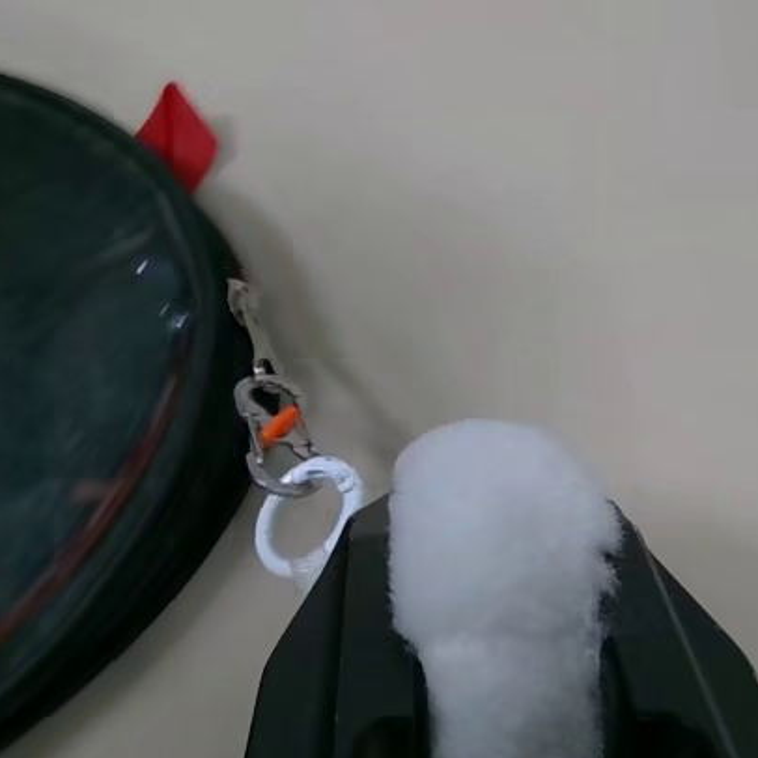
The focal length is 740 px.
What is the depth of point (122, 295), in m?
0.173
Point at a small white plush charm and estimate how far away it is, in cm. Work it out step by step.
Position in the image: (506, 527)
Opposite edges: (405, 639), (598, 653)
Span in pixels = √((598 - 405)² + (653 - 639)²) = 194 px
True span ≈ 1.7 cm
Distance from the camera = focal length × true span / span in pixels = 740 × 1.7 / 194 = 6.5 cm
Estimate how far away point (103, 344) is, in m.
0.168
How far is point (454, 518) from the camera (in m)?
0.068
